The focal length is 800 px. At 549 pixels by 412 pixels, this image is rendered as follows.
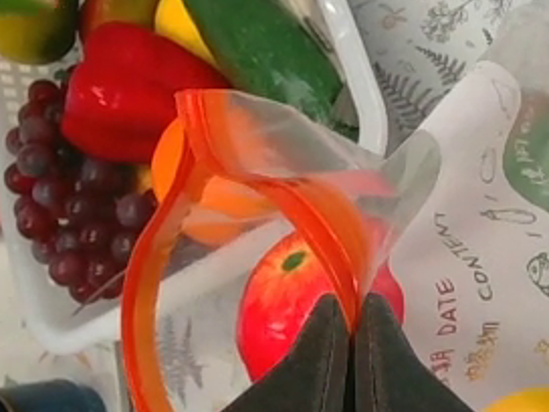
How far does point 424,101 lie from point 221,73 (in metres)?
0.12

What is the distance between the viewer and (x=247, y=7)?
1.355ft

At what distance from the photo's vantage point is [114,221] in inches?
18.49

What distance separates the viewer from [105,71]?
0.45m

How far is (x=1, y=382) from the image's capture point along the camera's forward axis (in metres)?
0.66

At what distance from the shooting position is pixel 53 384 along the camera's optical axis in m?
0.58

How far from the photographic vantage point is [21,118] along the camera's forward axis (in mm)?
501

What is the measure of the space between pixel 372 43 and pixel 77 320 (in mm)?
242

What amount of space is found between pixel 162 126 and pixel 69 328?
13.0cm

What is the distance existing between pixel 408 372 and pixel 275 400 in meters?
0.02

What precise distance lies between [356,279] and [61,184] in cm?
37.7

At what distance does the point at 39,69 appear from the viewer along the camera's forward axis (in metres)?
0.56

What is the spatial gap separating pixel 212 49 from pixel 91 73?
73 mm

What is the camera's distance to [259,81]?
396mm

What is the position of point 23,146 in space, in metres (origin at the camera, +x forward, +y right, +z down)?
(0.475, -0.144, -0.034)

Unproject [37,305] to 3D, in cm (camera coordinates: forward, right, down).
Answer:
(48.9, -14.0, 5.9)

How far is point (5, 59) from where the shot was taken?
54.8cm

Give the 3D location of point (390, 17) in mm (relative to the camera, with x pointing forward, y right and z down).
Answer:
(479, 71, -115)
